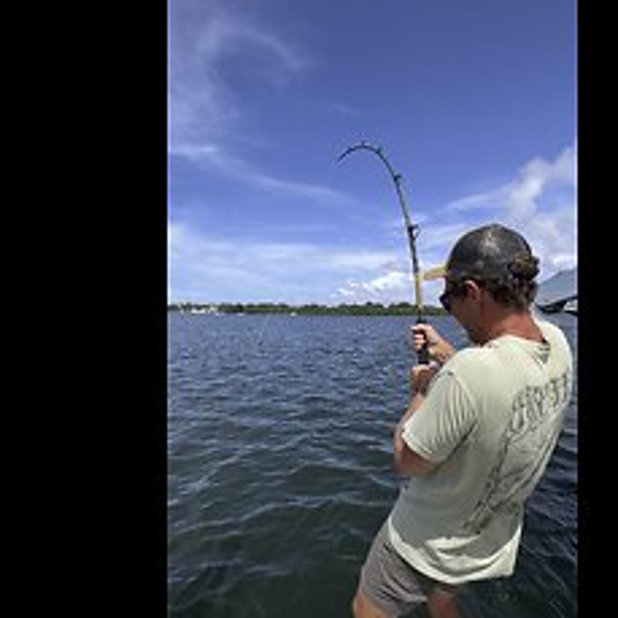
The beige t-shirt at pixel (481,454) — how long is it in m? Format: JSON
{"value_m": 0.66}
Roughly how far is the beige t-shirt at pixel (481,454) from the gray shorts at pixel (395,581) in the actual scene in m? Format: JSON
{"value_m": 0.50}
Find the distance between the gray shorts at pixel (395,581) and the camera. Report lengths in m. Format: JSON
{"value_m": 1.62}
